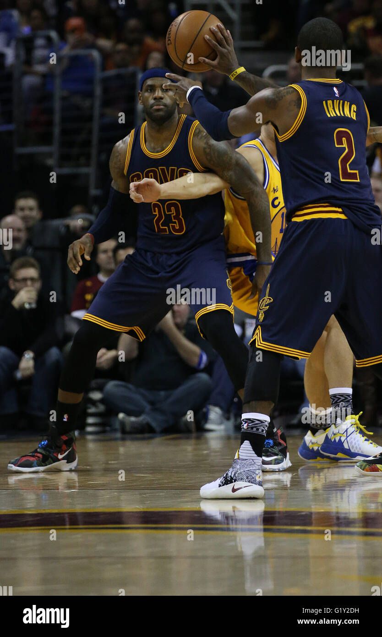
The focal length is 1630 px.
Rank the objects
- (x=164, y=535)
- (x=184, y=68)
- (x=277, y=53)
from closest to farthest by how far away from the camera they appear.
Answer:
(x=164, y=535) → (x=184, y=68) → (x=277, y=53)

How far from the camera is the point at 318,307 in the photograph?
7.07 meters

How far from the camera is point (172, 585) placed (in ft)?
14.4

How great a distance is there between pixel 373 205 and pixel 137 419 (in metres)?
7.20

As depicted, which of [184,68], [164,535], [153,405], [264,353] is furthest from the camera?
[153,405]

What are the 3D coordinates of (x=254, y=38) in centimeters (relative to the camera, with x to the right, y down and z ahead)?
(102, -447, 2600)

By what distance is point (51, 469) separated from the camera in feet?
31.6

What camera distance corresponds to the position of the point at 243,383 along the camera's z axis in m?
8.66

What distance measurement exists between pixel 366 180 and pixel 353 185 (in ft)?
0.65

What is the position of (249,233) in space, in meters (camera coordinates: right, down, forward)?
(0.36, -0.52, 9.95)

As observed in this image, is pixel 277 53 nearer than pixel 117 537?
No

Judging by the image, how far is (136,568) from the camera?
478 cm

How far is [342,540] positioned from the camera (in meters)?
5.26

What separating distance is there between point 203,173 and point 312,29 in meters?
2.03

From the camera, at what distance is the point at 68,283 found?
1750 centimetres

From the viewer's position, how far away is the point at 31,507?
694 cm

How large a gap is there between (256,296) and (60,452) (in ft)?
4.88

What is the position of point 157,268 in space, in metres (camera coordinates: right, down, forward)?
(-0.19, -0.29, 9.35)

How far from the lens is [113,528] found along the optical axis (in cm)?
591

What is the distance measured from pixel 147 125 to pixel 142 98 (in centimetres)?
17

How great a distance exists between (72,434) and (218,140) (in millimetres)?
2721

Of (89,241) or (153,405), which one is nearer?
(89,241)

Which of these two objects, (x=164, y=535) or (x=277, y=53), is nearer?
(x=164, y=535)
